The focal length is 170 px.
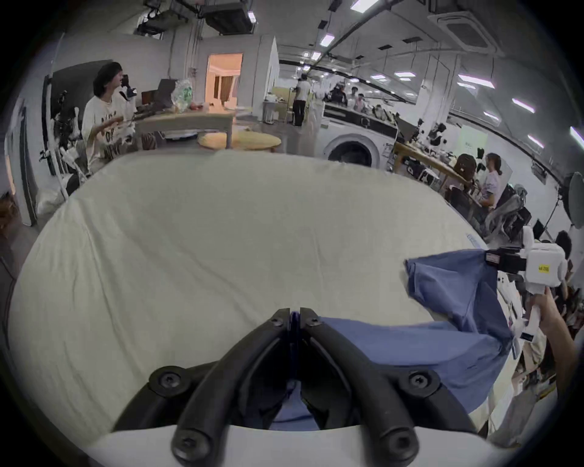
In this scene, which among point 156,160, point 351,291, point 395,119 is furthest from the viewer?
point 395,119

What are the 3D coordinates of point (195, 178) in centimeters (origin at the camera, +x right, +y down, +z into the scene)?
(-29.6, -17.0, 46.0)

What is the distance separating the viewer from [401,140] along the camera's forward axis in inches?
42.49

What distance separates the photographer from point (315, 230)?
0.371m

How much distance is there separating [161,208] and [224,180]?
0.674 feet

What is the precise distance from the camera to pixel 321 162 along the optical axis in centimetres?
76.9

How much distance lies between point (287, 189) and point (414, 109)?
7.079m

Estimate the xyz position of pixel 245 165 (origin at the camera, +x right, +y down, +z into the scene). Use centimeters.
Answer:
(-17.0, -25.1, 58.6)

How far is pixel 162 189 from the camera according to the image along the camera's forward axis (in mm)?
391

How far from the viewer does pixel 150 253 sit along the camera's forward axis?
0.244 m

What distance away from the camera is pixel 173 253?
25.9 cm

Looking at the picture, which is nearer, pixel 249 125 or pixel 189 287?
pixel 189 287

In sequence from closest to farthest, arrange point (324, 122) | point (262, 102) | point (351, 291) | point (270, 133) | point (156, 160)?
point (351, 291), point (156, 160), point (324, 122), point (270, 133), point (262, 102)

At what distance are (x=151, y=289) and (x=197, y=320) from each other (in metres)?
0.094

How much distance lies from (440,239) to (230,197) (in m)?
0.667

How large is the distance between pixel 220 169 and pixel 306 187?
0.296 metres

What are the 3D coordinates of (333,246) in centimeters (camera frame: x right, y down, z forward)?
(8.3, 2.5, 34.3)

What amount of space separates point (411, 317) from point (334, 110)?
3.720 feet

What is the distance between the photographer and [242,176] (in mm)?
511

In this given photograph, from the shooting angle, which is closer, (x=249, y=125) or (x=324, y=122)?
(x=324, y=122)

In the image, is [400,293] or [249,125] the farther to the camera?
[249,125]

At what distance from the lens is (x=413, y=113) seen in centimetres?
413.1

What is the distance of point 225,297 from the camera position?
0.227m
